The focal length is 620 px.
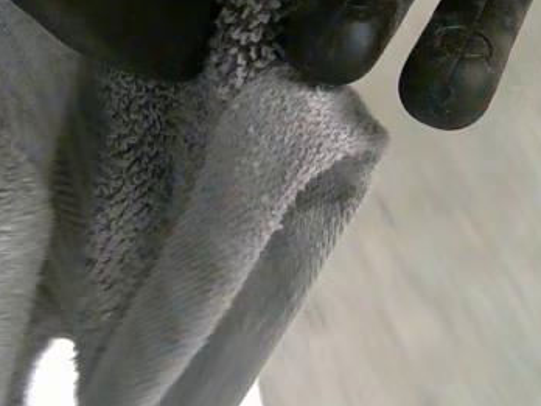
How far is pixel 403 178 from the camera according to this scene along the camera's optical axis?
597 millimetres

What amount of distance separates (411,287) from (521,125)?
0.18m

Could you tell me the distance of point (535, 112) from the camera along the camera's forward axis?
56.0 cm

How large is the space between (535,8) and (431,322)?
0.31m

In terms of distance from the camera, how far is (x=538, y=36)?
562 mm

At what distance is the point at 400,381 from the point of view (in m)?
0.59

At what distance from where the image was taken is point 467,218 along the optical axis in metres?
0.57

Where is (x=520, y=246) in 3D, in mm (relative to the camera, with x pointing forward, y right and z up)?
(558, 222, -38)

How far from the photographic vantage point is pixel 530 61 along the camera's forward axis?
56.4cm

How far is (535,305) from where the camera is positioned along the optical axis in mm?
551

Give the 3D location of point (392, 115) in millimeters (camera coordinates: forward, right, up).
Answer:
(603, 120, 87)

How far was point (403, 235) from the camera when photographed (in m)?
0.59

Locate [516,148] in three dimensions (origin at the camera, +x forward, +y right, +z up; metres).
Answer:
(0.564, 0.225, 0.050)

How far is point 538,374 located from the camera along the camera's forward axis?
548 millimetres
